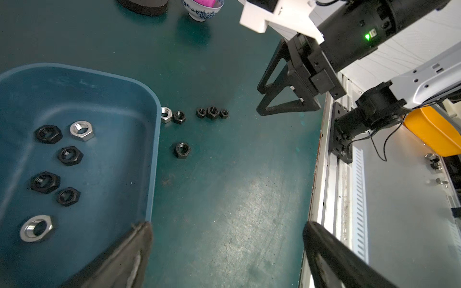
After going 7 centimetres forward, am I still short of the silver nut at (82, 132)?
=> yes
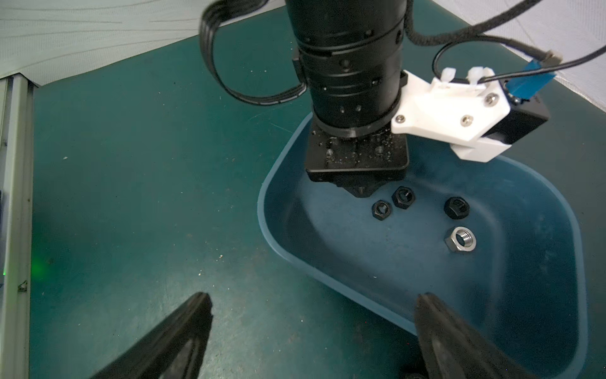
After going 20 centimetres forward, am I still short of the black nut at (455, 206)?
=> no
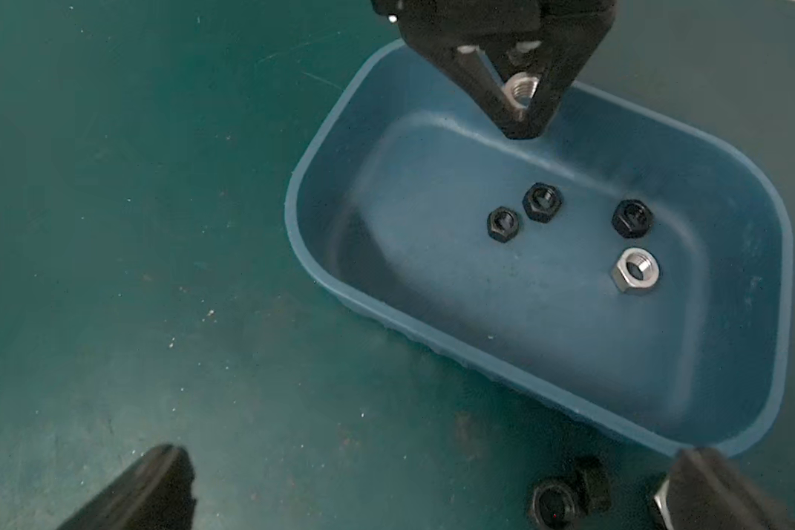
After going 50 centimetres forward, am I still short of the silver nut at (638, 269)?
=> no
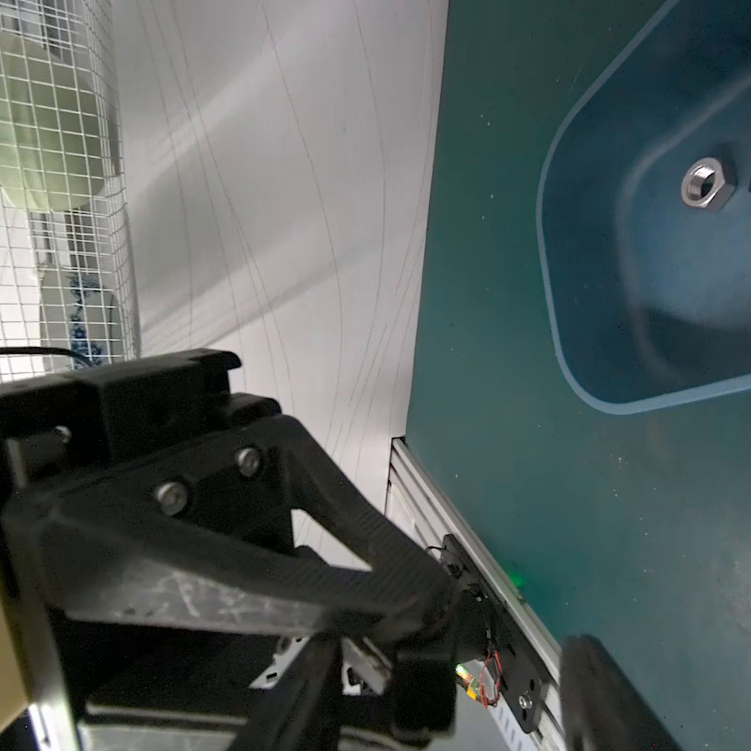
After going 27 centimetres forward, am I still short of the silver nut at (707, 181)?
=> no
